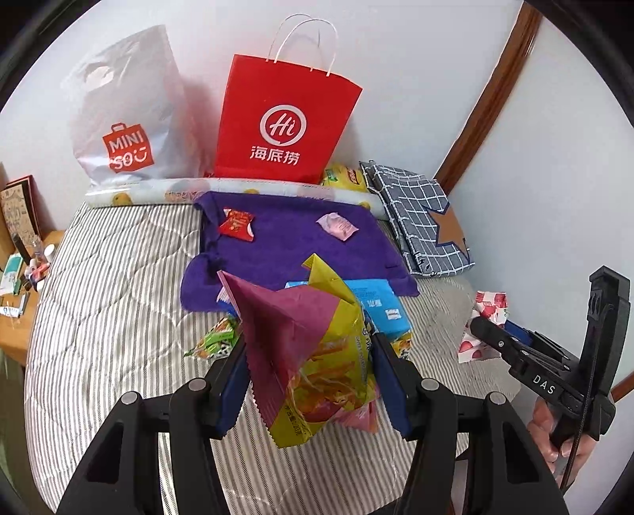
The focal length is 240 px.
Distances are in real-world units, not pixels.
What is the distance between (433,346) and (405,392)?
35.4 centimetres

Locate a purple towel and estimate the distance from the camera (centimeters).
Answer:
[293, 242], 40.9 centimeters

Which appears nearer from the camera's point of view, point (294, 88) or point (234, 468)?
point (234, 468)

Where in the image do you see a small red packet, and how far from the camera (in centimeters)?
[236,225], 36.0 centimeters

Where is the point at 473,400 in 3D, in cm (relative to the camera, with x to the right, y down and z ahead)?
(5.9, 4.6, 6.6)

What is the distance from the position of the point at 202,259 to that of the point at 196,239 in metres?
0.088

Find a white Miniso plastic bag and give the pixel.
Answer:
(123, 115)

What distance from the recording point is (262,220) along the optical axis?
41.9 centimetres

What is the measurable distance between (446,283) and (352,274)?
0.261m

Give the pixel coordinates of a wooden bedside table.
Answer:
[13,338]

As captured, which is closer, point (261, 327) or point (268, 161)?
point (261, 327)

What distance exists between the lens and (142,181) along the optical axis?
327 millimetres

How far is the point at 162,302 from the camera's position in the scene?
0.270m

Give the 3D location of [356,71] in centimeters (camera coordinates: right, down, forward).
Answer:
(9.6, -45.4, 39.4)

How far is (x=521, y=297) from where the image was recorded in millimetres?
484

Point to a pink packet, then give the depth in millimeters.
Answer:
[337,226], 447 millimeters

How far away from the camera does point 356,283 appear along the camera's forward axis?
31.6cm

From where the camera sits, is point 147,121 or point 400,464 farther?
point 147,121

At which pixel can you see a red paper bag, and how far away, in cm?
[281,119], 36.5 cm

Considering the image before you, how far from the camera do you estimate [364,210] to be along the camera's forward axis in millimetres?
499

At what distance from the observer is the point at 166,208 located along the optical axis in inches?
14.56

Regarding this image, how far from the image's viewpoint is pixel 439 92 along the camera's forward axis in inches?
17.86

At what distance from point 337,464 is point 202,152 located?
0.563m
